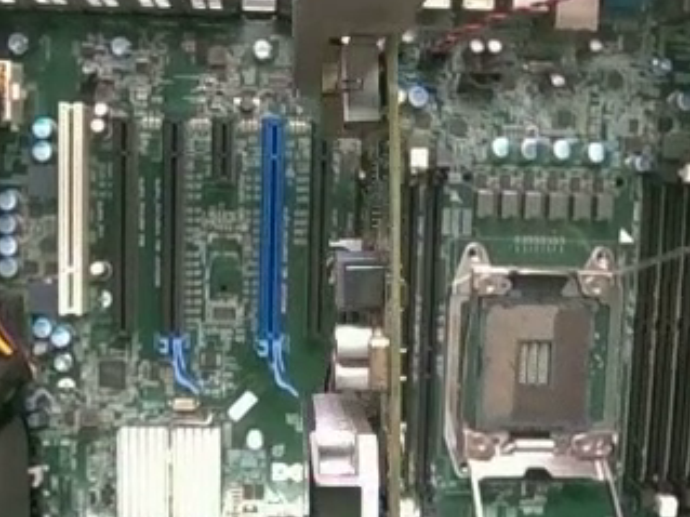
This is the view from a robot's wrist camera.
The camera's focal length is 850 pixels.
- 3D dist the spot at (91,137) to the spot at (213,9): 2.8in
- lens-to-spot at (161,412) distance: 14.2in
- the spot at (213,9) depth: 13.6in
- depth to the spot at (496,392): 14.7in
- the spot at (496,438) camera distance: 14.7in
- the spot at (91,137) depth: 13.8in
